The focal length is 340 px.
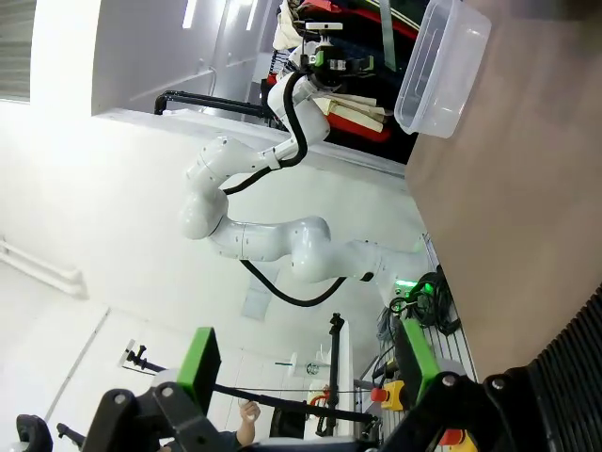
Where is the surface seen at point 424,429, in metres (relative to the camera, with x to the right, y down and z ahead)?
(0.038, 0.061, 0.090)

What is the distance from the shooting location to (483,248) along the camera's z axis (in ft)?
1.560

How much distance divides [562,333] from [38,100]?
2.872 metres

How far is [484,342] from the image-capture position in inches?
16.11

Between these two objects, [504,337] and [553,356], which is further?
[504,337]

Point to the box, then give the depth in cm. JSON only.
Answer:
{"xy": [442, 66], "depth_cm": 57.0}

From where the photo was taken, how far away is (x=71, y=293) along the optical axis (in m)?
2.708

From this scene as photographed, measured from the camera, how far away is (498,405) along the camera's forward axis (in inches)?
3.51

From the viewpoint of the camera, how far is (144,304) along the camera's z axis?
109.83 inches

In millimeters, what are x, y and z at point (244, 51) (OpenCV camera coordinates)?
(-962, -3003, 4952)

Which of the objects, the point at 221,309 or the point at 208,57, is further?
the point at 208,57

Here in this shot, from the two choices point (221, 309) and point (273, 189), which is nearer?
point (273, 189)

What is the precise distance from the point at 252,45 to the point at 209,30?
2128mm

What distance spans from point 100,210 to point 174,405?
2.655 metres

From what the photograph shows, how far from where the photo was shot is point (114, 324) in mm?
2757

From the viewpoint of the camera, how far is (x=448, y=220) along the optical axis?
0.622 meters

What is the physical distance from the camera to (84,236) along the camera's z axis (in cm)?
242.6

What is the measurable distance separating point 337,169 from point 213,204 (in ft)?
4.083
